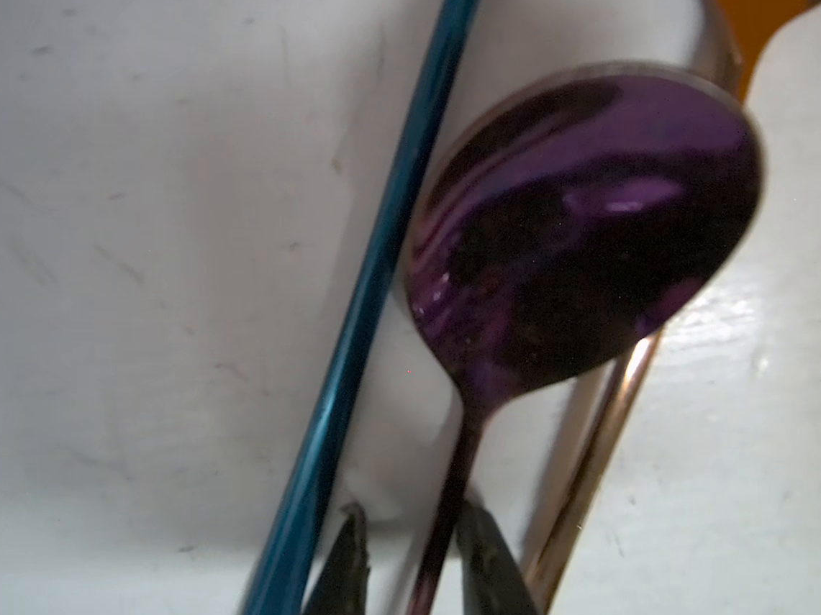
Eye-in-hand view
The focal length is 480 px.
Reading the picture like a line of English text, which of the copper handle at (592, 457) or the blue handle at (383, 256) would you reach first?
the blue handle
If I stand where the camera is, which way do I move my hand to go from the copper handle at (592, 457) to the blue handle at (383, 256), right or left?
left
